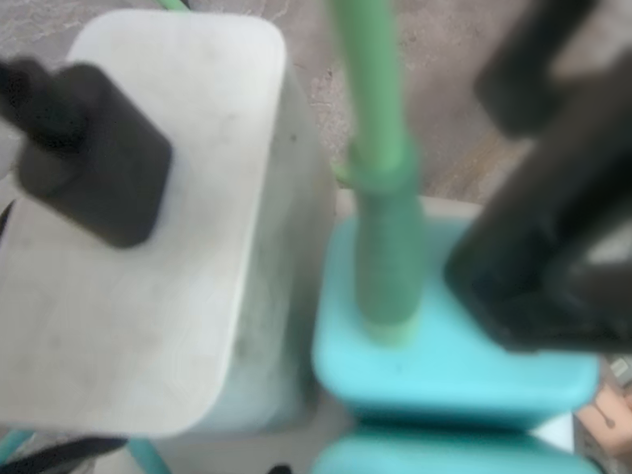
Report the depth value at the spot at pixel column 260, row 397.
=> 8 cm
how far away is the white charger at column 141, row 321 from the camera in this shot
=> 7 cm
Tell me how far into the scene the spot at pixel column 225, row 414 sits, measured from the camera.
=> 7 cm
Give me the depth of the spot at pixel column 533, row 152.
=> 6 cm
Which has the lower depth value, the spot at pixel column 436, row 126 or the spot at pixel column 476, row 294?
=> the spot at pixel column 476, row 294
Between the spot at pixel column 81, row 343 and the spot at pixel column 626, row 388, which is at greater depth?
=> the spot at pixel column 626, row 388
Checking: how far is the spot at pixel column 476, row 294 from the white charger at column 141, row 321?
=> 4 cm
